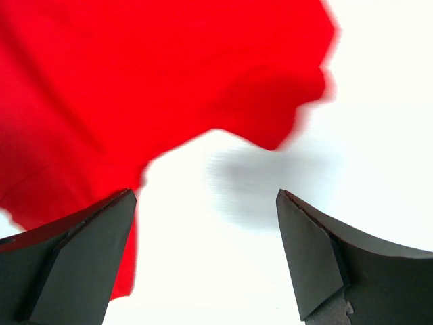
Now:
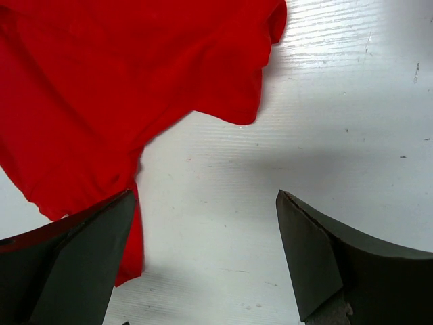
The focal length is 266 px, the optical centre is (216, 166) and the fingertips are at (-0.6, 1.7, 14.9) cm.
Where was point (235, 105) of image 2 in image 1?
[267, 130]
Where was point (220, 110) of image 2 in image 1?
[248, 132]
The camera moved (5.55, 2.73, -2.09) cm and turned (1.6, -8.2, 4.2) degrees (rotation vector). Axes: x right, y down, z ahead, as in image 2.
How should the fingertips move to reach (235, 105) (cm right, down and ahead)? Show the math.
Match in image 1: (267, 130)
Lens distortion: small
Corrected for the turn = (267, 130) rotated by (-1.6, 8.2, -4.2) degrees = (305, 131)
Shift in x = 305 − 235 = 70 px
Pixels from centre = 305 − 216 = 89 px
Depth = (focal length × move right − pixels from centre × move ahead) / shift = (266 × 5.55 − 89 × (-2.09)) / 70 = (1476.3 − (-186.01)) / 70 = 1662.31 / 70 = 23.7 cm
Right of the camera = (x − centre x) × depth / focal length = (235 − 216) × 23.7 / 266 = 1.7 cm
Down from the camera = (y − centre y) × depth / focal length = (105 − 166) × 23.7 / 266 = -5.4 cm
Offset = (right, down, depth) − fingertips = (1.7, -5.4, 23.7) − (-0.6, 1.7, 14.9) = (2.3, -7.1, 8.8) cm
Between the fingers? no
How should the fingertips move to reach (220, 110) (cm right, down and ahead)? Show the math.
Match in image 1: (248, 132)
Lens distortion: small
Corrected for the turn = (248, 132) rotated by (-1.6, 8.2, -4.2) degrees = (285, 135)
Shift in x = 285 − 220 = 65 px
Pixels from centre = 285 − 216 = 69 px
Depth = (focal length × move right − pixels from centre × move ahead) / shift = (266 × 5.55 − 69 × (-2.09)) / 65 = (1476.3 − (-144.21)) / 65 = 1620.51 / 65 = 24.9 cm
Right of the camera = (x − centre x) × depth / focal length = (220 − 216) × 24.9 / 266 = 0.4 cm
Down from the camera = (y − centre y) × depth / focal length = (110 − 166) × 24.9 / 266 = -5.2 cm
Offset = (right, down, depth) − fingertips = (0.4, -5.2, 24.9) − (-0.6, 1.7, 14.9) = (1.0, -6.9, 10.0) cm
Between the fingers? no
